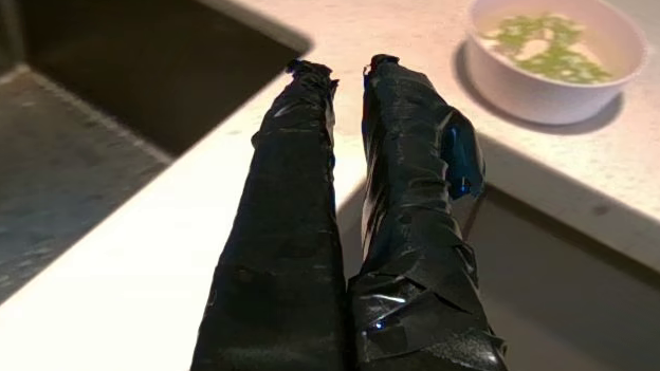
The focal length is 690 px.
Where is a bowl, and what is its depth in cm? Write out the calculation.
Position in the image: (548, 101)
Endpoints: (468, 31), (633, 76)
Size in pixels = sqrt((633 - 468)**2 + (76 - 31)**2) = 171 px
Real size ~ 10.9 cm
Depth = focal length * real size / size in pixels = 690 * 10.9 / 171 = 44.0 cm
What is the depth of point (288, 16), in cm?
54.1
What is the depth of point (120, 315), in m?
0.340
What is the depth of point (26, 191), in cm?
66.8
